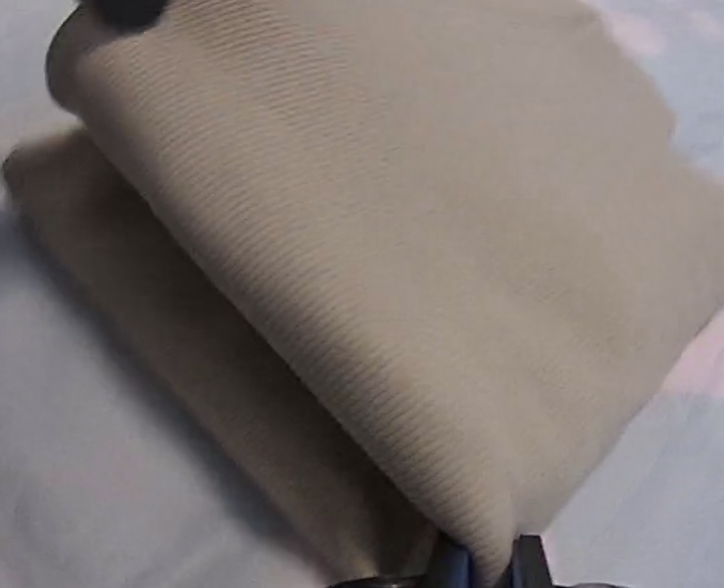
| dist the surface at (291, 80) to the surface at (26, 44) | 14.8 cm |
| front-most of the surface at (396, 370), the surface at (26, 44) | the surface at (396, 370) |
| the surface at (291, 80) depth | 16.5 cm |
| nearer the camera, the surface at (679, 95) or the surface at (73, 480) | the surface at (73, 480) |
| the surface at (149, 497) / the surface at (73, 480) distance | 2.0 cm |
| sensor-to-surface at (149, 497) distance | 16.9 cm |
| camera range to the surface at (422, 275) | 16.2 cm |
| real distance the surface at (422, 275) to the surface at (396, 370) | 2.7 cm |
